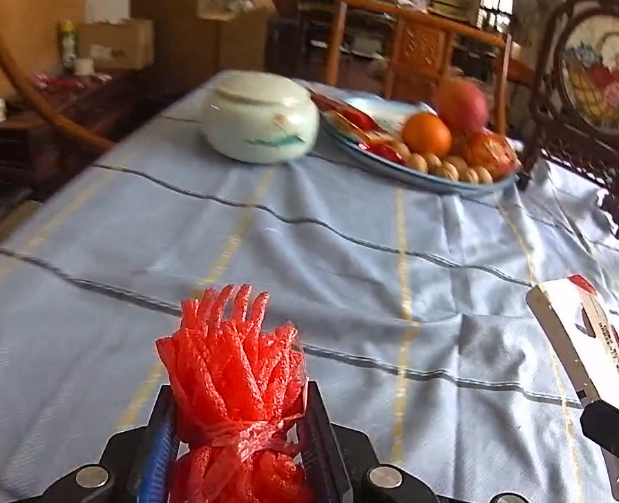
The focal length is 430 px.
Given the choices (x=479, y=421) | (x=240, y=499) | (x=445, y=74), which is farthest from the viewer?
(x=445, y=74)

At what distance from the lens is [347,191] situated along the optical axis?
47.1cm

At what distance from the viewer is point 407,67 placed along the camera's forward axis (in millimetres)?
1193

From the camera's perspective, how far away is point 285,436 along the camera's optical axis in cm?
9.9

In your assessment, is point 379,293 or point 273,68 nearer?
point 379,293

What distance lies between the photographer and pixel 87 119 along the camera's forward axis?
5.434 ft

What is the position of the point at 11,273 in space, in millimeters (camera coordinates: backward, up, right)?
(-269, -13, -228)

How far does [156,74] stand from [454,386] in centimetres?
240.1

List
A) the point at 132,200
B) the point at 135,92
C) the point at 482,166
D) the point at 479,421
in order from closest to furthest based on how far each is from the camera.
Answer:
the point at 479,421
the point at 132,200
the point at 482,166
the point at 135,92

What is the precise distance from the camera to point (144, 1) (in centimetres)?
193.6

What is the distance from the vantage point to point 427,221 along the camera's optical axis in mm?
453

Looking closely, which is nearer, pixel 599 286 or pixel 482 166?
pixel 599 286

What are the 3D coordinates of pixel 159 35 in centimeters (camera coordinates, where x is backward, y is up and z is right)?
(-205.1, 122.6, -77.7)

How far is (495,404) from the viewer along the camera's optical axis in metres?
0.272

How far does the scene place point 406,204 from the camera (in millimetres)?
474

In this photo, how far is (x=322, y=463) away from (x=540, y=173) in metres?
0.746

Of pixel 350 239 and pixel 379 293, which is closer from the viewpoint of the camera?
pixel 379 293

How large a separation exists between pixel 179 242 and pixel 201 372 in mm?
260

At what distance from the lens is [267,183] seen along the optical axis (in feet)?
1.485

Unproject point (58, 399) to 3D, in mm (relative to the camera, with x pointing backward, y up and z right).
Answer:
(-209, -87, -147)

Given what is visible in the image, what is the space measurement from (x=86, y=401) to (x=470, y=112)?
1.815ft

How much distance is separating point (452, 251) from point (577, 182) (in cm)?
50.3

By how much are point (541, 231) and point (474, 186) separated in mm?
115
